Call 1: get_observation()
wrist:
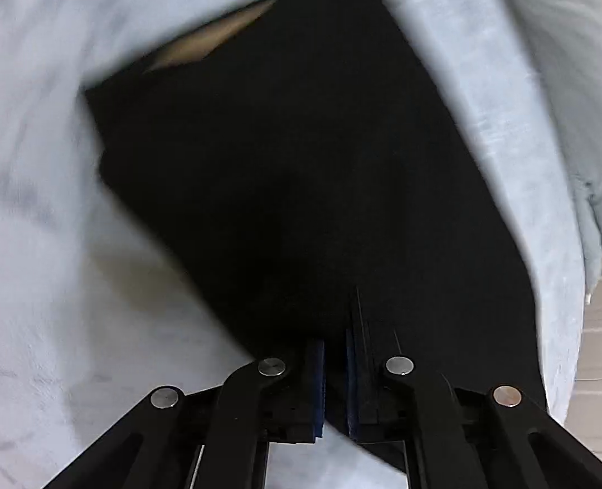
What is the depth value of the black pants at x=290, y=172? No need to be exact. 13 cm
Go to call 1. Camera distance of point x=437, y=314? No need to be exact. 19 cm
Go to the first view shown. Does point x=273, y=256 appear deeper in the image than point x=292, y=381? yes
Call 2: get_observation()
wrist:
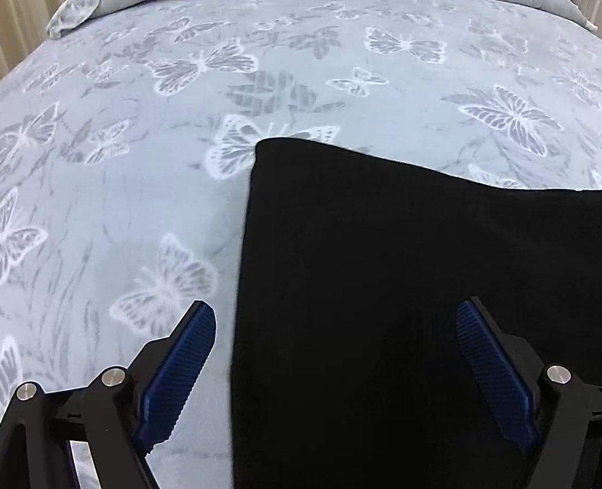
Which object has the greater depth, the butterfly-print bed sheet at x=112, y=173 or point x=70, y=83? point x=70, y=83
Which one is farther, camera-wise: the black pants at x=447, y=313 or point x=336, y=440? the black pants at x=447, y=313
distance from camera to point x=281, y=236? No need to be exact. 17 cm
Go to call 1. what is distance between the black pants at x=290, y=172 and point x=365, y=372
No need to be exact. 8 cm
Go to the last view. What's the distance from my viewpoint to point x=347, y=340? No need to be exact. 14 cm
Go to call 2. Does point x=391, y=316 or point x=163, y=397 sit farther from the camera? point x=391, y=316
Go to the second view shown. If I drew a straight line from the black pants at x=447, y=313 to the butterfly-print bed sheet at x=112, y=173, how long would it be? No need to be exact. 29 cm
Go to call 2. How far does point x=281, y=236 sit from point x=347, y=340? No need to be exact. 6 cm
